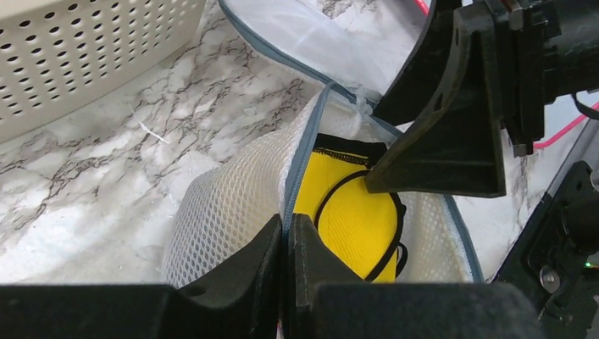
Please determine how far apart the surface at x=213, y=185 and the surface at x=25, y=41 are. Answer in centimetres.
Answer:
about 10.4 centimetres
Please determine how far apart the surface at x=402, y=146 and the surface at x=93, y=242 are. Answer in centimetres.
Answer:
about 20.3 centimetres
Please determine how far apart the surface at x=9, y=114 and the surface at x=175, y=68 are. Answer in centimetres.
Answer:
about 12.1 centimetres
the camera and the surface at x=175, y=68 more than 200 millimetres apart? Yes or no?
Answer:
yes
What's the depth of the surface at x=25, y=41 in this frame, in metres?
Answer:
about 0.164 metres
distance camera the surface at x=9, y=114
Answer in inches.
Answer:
about 8.1 inches
